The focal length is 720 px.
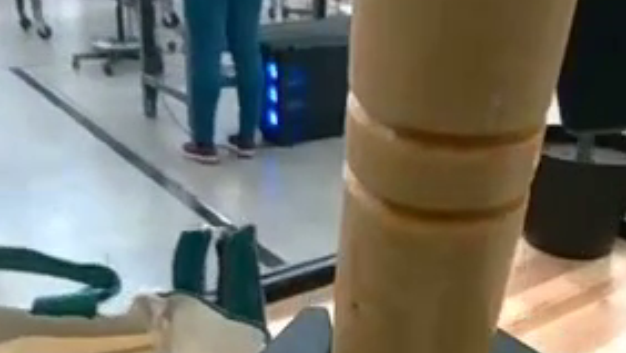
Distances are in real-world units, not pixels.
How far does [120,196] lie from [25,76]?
2.28 m

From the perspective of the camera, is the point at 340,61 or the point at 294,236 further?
the point at 340,61

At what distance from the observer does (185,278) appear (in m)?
0.31

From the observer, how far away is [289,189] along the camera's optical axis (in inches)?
127.50

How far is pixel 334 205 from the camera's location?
3127 millimetres

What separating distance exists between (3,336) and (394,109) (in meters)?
0.27

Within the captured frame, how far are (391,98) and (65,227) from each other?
112.99 inches

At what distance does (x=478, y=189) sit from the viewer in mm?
63

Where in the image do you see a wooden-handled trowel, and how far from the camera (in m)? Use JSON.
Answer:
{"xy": [456, 156], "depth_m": 0.062}

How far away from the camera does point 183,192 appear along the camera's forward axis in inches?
124.60

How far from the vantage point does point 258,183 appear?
10.843 feet

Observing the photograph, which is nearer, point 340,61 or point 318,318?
point 318,318

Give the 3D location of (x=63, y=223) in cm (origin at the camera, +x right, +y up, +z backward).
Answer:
(-97.3, -18.4, -280.0)

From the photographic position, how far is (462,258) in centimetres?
6.7

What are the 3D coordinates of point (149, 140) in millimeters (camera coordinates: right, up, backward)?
(-843, 179, -3752)

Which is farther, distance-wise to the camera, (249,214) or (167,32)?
(167,32)

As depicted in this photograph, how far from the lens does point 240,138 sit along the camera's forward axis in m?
3.67

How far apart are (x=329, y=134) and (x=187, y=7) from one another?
1146 millimetres
